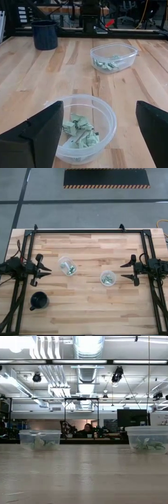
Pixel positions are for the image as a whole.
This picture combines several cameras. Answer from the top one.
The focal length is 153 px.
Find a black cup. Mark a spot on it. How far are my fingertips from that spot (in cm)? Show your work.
Where the fingertips would meet: at (103, 109), depth ≈ 10.9 cm
Black cup: at (44, 34), depth ≈ 52.7 cm
Ahead = object depth − fingertip depth = 52.7 − 10.9 = 41.8 cm
Right of the fingertips ≈ -16.3 cm
Down from the fingertips ≈ -18.7 cm
Total distance = √(ahead² + right² + down²) = √(41.8² + (-16.3)² + (-18.7)²) = 48.6 cm
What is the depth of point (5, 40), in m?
0.65
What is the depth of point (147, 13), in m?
3.53
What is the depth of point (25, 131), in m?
0.06
